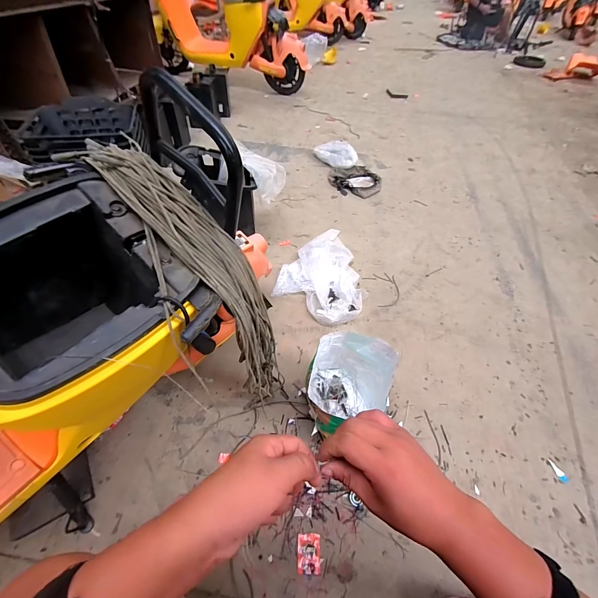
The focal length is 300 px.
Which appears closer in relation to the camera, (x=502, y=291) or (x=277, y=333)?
(x=277, y=333)

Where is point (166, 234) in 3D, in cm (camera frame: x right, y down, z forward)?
(-18.9, -9.2, 42.3)

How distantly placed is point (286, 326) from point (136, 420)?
0.53m

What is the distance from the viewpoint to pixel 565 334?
3.622 ft

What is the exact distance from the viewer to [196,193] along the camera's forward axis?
0.46 metres

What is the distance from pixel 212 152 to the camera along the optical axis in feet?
3.77

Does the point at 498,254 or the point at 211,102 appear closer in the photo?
the point at 498,254

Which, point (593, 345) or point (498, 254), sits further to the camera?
point (498, 254)

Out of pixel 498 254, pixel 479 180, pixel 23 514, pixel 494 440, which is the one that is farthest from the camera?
pixel 479 180

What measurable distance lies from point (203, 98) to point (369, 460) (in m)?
2.39

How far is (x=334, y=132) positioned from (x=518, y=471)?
2232 millimetres

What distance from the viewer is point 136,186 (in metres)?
0.43

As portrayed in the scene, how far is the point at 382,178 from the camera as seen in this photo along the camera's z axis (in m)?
1.78

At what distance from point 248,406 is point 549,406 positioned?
36.78 inches

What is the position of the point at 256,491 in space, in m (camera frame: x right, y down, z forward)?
(-0.033, 0.148, 0.224)

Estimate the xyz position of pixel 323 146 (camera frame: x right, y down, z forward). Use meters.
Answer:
(0.158, -0.981, 1.911)

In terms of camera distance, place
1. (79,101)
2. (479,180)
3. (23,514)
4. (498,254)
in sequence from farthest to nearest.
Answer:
(479,180), (498,254), (79,101), (23,514)

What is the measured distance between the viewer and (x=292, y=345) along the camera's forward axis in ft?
3.30

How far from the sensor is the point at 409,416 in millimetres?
867

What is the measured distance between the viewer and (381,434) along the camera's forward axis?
27.6 centimetres

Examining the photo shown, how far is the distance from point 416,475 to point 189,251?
1.241 feet

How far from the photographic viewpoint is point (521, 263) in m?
1.36

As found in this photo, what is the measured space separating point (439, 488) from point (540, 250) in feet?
5.47
